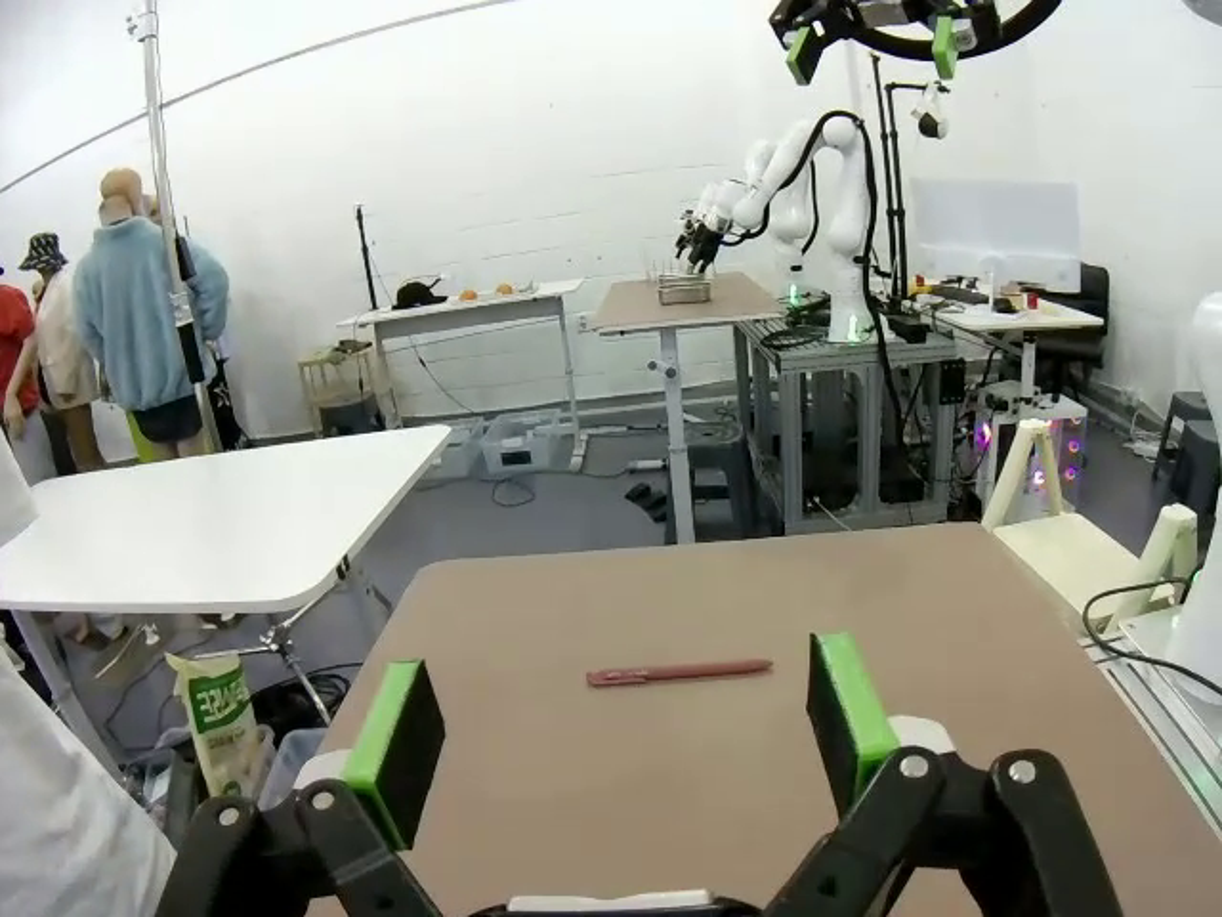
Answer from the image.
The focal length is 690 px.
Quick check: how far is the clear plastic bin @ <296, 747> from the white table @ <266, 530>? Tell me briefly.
About 99.8 centimetres apart.
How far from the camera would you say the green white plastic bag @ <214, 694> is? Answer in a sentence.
I'd estimate 136.4 centimetres.
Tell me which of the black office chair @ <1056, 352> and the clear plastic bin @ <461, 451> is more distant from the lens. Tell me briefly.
The clear plastic bin, by depth.
